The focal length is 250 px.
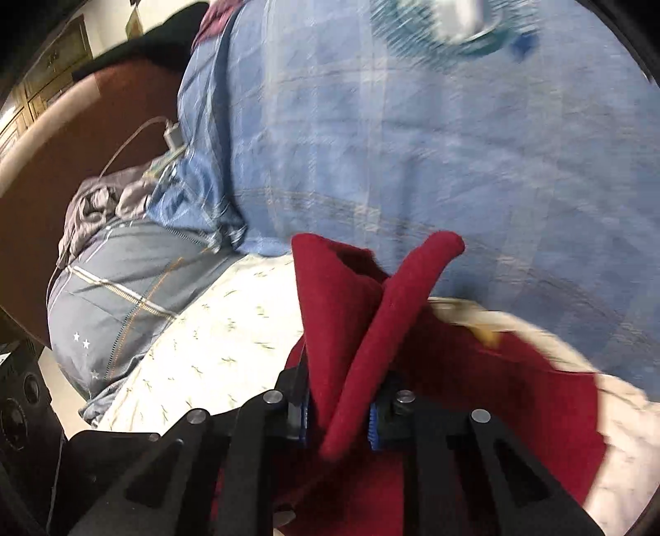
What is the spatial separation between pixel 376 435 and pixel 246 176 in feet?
1.315

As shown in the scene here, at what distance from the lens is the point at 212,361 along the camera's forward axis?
24.8cm

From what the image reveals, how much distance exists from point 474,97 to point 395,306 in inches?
8.20

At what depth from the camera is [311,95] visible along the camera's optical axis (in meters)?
0.245

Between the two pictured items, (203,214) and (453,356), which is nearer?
(453,356)

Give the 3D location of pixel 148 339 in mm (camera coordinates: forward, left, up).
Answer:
(301, 282, -91)

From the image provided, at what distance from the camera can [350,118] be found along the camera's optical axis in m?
0.234

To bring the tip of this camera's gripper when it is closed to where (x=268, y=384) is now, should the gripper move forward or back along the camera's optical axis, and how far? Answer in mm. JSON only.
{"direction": "forward", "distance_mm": 91}

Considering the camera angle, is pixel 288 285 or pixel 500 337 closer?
pixel 500 337

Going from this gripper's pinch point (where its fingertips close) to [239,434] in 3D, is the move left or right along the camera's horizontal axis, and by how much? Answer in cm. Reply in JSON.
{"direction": "left", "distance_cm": 2.9}

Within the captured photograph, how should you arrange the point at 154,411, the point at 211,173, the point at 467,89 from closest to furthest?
the point at 467,89, the point at 154,411, the point at 211,173

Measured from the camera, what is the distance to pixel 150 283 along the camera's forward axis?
13.31 inches

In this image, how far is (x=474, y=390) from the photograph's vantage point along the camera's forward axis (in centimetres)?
15.4

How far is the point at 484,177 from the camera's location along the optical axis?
18.5cm

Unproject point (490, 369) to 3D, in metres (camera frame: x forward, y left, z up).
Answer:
(0.165, -0.124, -0.071)

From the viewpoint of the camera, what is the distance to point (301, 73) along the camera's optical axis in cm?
23.5

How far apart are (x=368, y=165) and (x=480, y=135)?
12.2 centimetres

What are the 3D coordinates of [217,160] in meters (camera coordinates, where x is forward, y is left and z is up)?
(0.348, 0.191, 0.196)

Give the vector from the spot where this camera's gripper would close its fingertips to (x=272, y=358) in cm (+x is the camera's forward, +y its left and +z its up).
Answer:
(10.8, 6.3, -4.1)

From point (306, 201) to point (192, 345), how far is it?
0.234 meters

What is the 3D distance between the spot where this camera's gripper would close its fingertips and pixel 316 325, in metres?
0.035

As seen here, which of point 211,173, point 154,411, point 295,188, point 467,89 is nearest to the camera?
point 467,89

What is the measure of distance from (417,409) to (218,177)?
16.69 inches

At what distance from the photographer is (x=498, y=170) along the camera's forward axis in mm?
175

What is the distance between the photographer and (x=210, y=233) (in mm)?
403

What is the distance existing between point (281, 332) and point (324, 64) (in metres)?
0.312

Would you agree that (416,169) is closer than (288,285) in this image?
Yes
